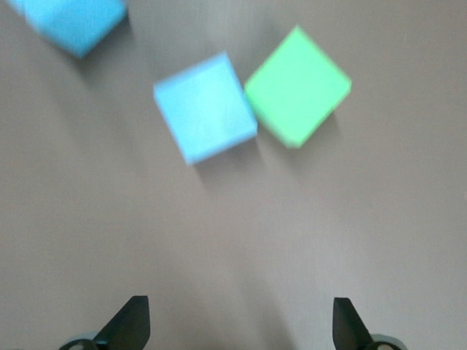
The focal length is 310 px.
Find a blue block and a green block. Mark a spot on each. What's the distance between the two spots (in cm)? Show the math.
Blue block: pixel (203, 105), depth ~ 23.7 cm
Green block: pixel (296, 89), depth ~ 23.7 cm
Gap in the image plane ~ 7.1 cm
Depth gap = 23.7 - 23.7 = 0.0 cm
Straight-line distance = sqrt(gap in the image plane**2 + depth gap**2) = sqrt(7.1**2 + 0.0**2) = 7.1 cm
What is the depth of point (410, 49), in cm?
29.7
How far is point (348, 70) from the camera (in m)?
0.296
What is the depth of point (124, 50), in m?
0.283
